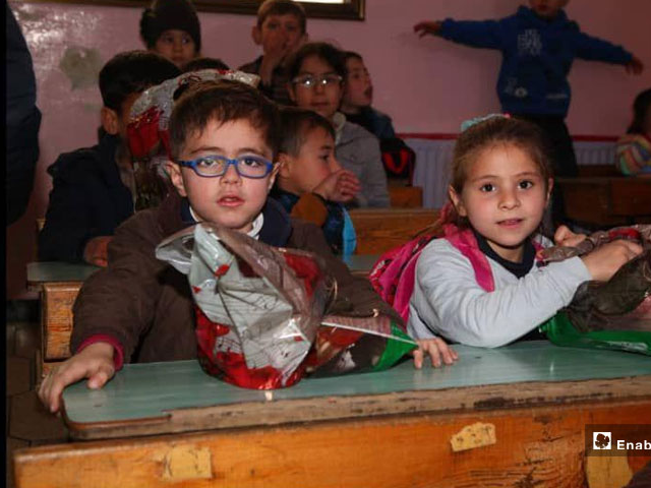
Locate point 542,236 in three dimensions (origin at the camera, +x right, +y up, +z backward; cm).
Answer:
(53, 2, -224)

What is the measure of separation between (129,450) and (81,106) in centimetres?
466

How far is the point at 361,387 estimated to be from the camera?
1.39 metres

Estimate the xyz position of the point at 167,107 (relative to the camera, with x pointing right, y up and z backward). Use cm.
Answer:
(-42, 37, -250)

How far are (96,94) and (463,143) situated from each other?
3.85m

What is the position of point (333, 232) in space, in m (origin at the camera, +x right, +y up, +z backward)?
(0.02, 0.04, -3.00)

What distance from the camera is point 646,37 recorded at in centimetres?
693

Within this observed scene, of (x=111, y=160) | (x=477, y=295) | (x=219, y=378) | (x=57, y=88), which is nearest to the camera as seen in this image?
(x=219, y=378)

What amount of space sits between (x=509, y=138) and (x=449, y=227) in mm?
241

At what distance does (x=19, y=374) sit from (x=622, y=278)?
10.5 feet

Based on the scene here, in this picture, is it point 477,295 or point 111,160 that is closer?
point 477,295

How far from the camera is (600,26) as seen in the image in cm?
673

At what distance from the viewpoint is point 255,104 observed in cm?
189

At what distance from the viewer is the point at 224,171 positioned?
6.01 feet

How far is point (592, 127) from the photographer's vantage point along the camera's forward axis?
22.6 ft

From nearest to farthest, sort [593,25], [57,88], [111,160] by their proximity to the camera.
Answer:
[111,160] → [57,88] → [593,25]

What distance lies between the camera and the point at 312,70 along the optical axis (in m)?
4.39

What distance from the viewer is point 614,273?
5.66ft

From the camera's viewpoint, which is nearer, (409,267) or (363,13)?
(409,267)

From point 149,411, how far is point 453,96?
544 centimetres

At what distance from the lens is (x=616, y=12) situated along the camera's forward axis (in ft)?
22.3

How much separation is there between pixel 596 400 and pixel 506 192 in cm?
71

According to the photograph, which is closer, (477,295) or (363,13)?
(477,295)
